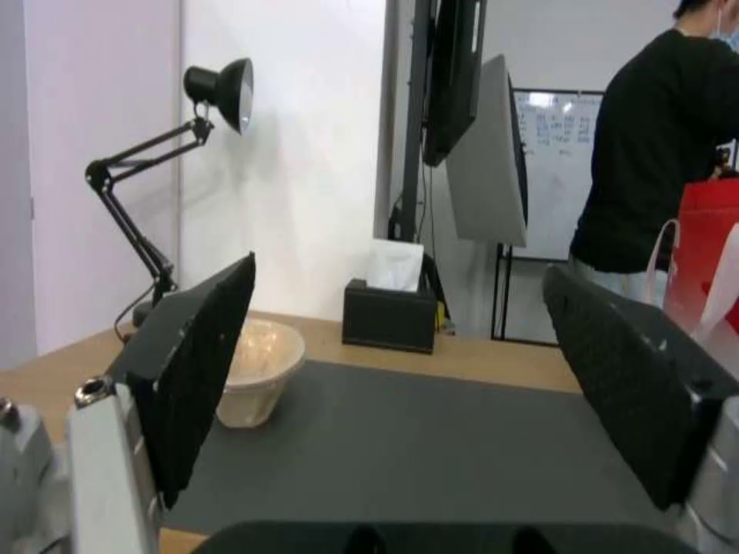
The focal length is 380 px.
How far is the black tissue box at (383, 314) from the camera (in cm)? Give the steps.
Real span ≈ 19.5 cm
Opposite edges: (343, 310), (435, 321)
Span in pixels = √((435 - 343)² + (321 - 310)²) = 93 px
Depth = focal length × real span / span in pixels = 380 × 19.5 / 93 = 79.7 cm
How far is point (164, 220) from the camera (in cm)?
97.2
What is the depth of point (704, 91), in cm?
108.1
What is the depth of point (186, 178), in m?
0.993
